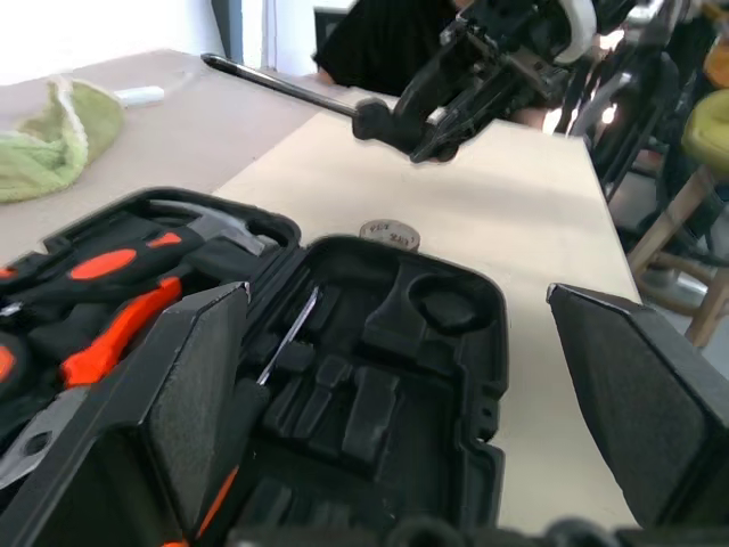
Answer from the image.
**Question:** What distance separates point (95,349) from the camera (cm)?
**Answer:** 21.7 cm

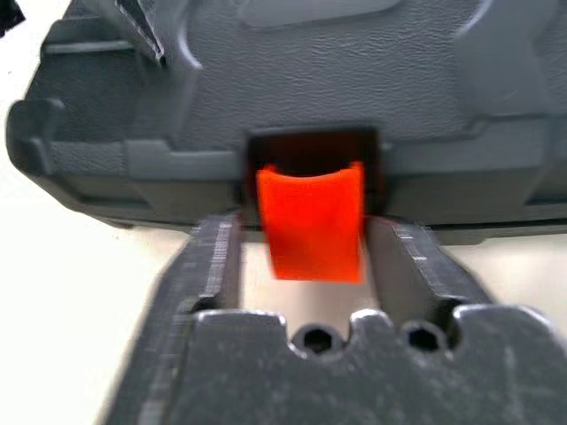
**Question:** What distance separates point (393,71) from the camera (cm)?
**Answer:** 10.9 cm

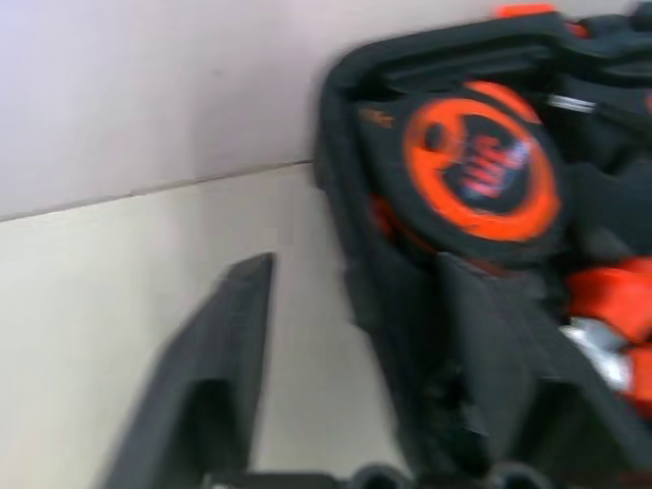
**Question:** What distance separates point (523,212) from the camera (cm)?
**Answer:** 11.6 cm

